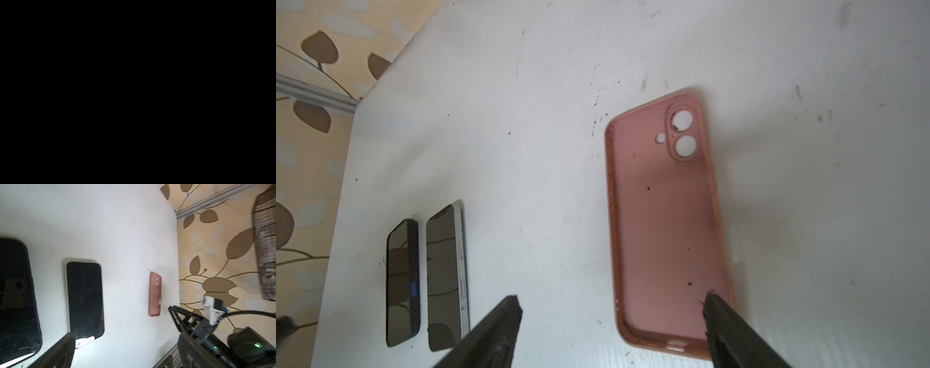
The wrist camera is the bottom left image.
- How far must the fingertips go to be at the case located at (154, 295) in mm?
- 334 mm
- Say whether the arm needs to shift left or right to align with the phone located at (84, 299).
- Left
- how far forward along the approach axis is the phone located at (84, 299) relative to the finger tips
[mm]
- 109 mm
